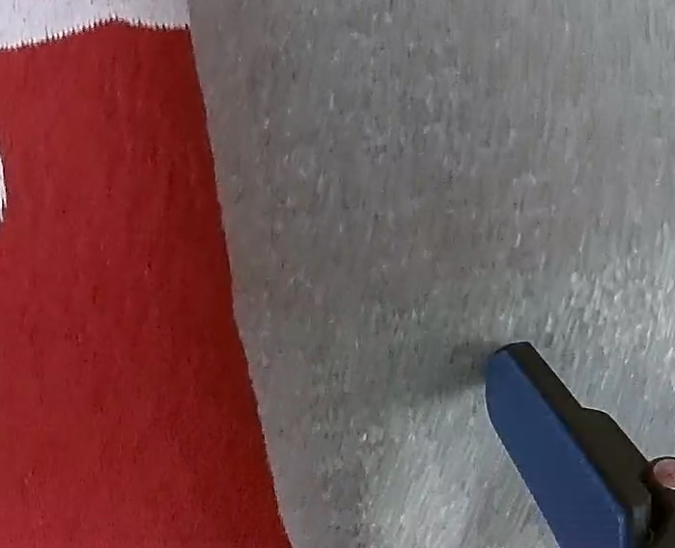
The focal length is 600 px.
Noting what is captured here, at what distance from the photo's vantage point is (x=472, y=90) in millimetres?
122

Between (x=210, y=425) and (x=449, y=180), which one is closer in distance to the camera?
(x=449, y=180)

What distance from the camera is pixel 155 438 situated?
0.532ft

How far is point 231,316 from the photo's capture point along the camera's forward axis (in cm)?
16.5

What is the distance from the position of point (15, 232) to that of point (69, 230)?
0.016m

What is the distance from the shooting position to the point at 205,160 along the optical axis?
16.2cm

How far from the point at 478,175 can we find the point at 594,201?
1.22 inches

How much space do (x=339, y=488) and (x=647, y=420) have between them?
8.0 centimetres

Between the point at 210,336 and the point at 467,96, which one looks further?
the point at 210,336

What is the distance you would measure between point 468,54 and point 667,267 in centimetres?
7.2

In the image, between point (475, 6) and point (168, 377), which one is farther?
point (168, 377)

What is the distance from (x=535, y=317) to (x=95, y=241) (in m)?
0.116

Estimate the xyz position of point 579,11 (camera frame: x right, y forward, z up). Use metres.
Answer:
(0.063, 0.129, 0.061)

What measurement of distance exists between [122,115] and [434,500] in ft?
0.428

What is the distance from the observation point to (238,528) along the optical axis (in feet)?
0.556

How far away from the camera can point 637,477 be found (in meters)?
0.077

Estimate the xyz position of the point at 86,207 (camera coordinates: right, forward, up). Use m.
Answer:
(-0.070, 0.156, 0.017)

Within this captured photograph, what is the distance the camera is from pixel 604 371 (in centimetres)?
13.2

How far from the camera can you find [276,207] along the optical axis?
0.118 metres

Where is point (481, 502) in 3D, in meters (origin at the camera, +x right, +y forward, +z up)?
(0.035, 0.131, -0.054)

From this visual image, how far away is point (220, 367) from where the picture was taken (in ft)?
0.542
